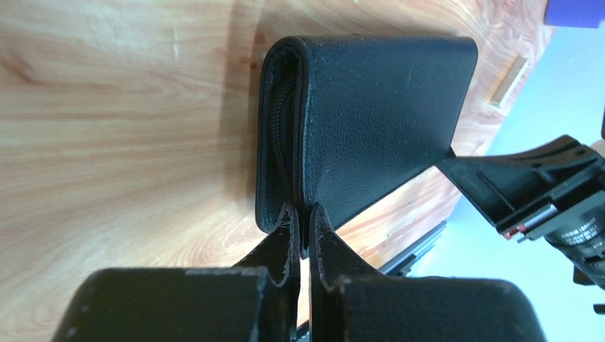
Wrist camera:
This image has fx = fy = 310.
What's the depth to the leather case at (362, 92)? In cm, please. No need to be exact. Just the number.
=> 15
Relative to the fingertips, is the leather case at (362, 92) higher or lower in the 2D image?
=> Higher.
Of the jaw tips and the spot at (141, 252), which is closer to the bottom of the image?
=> The spot at (141, 252).
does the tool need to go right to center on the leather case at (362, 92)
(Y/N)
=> Y.
